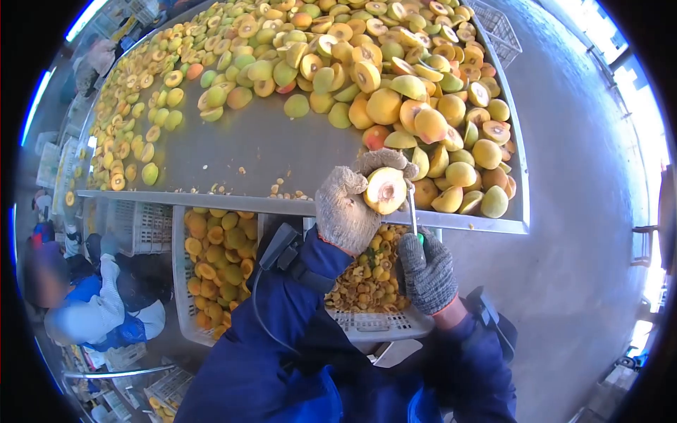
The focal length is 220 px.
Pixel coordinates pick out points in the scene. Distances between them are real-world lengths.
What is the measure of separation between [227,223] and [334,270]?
0.484 m

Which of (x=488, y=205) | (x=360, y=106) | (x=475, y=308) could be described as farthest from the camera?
(x=360, y=106)

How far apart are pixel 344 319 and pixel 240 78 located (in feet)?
2.459

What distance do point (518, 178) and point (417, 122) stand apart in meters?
0.275

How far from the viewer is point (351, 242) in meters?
0.272

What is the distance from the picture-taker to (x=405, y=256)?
0.834 ft

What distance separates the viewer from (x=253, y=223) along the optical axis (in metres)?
0.600

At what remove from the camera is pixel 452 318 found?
0.246 metres

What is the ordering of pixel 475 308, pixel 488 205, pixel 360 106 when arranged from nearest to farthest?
1. pixel 475 308
2. pixel 488 205
3. pixel 360 106

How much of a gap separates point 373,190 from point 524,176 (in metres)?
0.381

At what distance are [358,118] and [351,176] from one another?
20.7cm

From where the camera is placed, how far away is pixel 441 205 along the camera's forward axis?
36.4 cm

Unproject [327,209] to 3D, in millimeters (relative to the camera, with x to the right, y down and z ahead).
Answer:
(-20, -11, 249)

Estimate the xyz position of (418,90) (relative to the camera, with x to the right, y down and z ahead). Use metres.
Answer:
(0.125, -0.218, 0.307)

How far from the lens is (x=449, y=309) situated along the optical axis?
0.824 ft

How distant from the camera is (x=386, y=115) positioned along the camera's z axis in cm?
34.9

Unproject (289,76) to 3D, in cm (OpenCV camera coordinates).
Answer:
(-12.2, -31.0, 38.8)

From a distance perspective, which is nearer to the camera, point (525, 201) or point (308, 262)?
point (308, 262)

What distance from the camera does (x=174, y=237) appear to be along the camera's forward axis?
21.87 inches

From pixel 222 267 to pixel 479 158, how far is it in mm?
752

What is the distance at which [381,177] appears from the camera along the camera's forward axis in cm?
26.2

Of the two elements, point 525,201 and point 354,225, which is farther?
point 525,201
